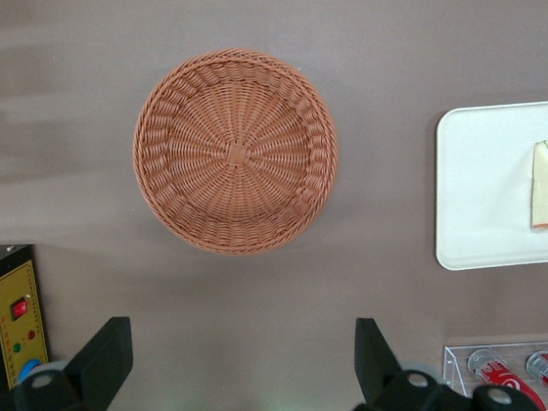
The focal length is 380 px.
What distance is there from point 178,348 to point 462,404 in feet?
2.10

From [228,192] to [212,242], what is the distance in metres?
0.08

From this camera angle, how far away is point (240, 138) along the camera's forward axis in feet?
1.89

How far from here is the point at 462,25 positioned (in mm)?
561

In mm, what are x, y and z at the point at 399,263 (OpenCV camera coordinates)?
(212, 98, 641)

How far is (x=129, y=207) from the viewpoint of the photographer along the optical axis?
2.009 ft

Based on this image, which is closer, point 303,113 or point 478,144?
point 303,113

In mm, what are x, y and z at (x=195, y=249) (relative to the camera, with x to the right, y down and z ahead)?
(-130, 72, 629)

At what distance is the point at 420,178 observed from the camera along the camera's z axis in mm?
610

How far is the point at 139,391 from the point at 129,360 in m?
0.63

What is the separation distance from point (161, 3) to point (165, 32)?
41 mm

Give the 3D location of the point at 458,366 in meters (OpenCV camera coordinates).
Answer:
(0.330, 0.288, 0.678)

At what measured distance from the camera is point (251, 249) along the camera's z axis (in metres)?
0.57

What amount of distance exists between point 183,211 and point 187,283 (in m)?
0.13

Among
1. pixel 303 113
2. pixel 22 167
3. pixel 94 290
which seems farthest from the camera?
pixel 94 290

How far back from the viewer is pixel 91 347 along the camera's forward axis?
0.404ft

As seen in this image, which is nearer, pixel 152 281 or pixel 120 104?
pixel 120 104

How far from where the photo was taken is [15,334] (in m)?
0.57

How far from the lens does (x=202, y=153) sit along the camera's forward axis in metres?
0.58

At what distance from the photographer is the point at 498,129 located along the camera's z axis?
59.3cm

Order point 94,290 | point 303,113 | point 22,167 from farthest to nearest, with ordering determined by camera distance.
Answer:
point 94,290, point 22,167, point 303,113

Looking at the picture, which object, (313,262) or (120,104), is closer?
(120,104)

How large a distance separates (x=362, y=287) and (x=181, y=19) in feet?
1.68
